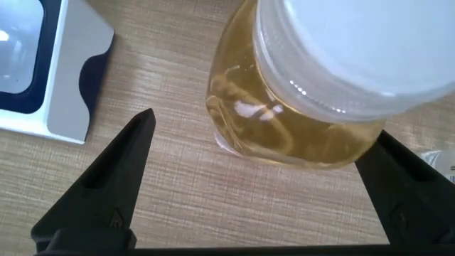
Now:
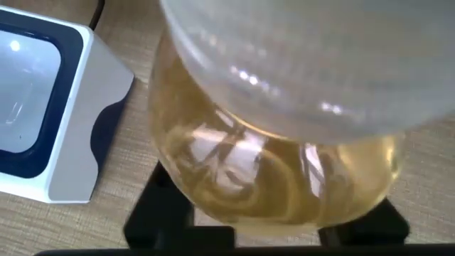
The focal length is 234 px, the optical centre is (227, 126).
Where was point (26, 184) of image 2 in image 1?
[26, 118]
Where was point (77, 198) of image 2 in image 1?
[74, 136]
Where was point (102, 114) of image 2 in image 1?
[87, 63]
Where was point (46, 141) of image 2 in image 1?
[39, 84]
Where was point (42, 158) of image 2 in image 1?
[38, 97]
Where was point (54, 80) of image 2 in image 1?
[40, 30]
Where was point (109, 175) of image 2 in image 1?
[100, 121]
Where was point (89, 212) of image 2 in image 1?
[86, 153]
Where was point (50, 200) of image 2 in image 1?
[49, 133]
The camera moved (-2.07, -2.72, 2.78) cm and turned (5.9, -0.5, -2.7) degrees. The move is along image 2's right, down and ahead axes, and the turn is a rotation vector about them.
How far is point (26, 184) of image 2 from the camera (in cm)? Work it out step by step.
Same point in image 1: (26, 118)
Lens distortion: small
Corrected for the turn = (26, 118) rotated by (-5.9, 0.5, 2.7) degrees = (30, 133)
Disparity in y = 133 - 184 = -51 px
Pixels from centre = 133 - 126 = 7 px
Depth = (focal length * move down - pixels from centre * move ahead) / disparity = (234 * (-2.72) - 7 * 2.78) / (-51) = (-636.48 - 19.46) / (-51) = -655.94 / (-51) = 12.9 cm
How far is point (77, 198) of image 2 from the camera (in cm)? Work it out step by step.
Same point in image 1: (74, 136)
Lens distortion: small
Corrected for the turn = (74, 136) rotated by (-5.9, 0.5, 2.7) degrees = (75, 153)
Disparity in y = 153 - 198 = -45 px
Pixels from centre = 153 - 126 = 27 px
Depth = (focal length * move down - pixels from centre * move ahead) / disparity = (234 * (-2.72) - 27 * 2.78) / (-45) = (-636.48 - 75.06) / (-45) = -711.54 / (-45) = 15.8 cm
